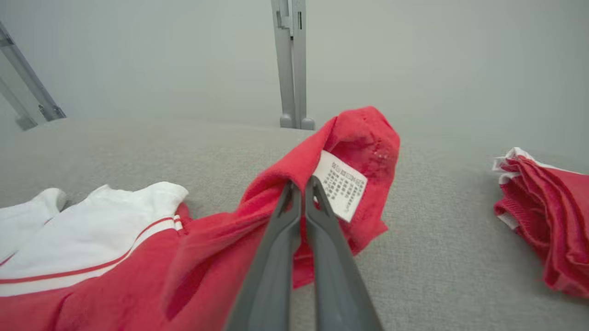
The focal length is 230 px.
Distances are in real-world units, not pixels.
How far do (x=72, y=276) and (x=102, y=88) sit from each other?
2.934 ft

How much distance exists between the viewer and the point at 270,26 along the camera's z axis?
0.55 m

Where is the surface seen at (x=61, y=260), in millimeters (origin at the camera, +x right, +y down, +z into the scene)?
(-193, 80, 180)

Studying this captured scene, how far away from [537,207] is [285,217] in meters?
0.25

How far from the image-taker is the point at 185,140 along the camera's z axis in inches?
13.91

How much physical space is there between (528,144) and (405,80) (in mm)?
359

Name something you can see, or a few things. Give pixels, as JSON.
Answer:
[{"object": "white care label", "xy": [343, 184]}]

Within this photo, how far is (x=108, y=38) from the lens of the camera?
2.196ft

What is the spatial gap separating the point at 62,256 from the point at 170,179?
4.82 inches

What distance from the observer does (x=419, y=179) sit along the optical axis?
26.7 centimetres

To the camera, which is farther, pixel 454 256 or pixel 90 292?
pixel 454 256

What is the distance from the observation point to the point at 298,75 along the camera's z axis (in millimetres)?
600

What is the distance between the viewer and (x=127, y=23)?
2.050 feet

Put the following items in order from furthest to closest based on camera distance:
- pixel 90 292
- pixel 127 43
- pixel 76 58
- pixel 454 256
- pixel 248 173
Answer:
pixel 76 58, pixel 127 43, pixel 248 173, pixel 454 256, pixel 90 292

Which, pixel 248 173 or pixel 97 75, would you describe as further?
pixel 97 75

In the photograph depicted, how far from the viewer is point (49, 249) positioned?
182 millimetres

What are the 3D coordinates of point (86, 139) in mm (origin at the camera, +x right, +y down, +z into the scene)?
(-352, -43, 376)

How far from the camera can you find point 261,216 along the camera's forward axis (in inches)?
3.90
